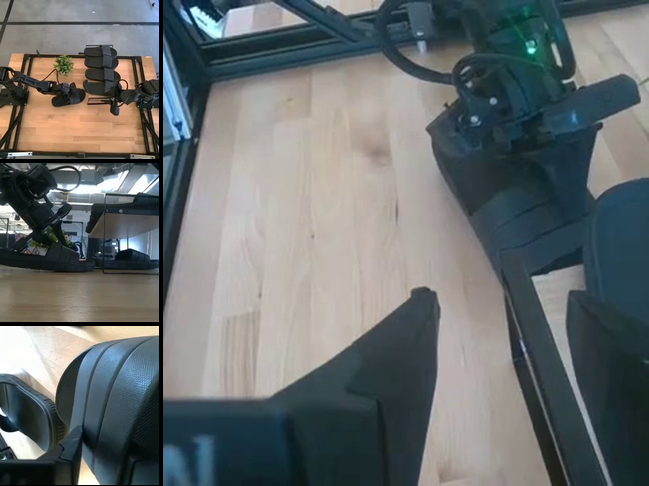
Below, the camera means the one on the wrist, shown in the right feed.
Along the gripper's pointing direction, how far is the fingertip plane from the black frame bar seen at x=525, y=331?
A) 30.9 centimetres
B) 3.4 centimetres
C) 7.1 centimetres
D) 14.8 centimetres
C
Is the black frame bar seen at x=525, y=331 leftward or rightward of the gripper?
A) right
B) left
A
Homework: in the wrist camera image, how far above or below the gripper axis is the black frame bar seen at x=525, y=331?
A) 4.8 centimetres down
B) 4.8 centimetres up
A
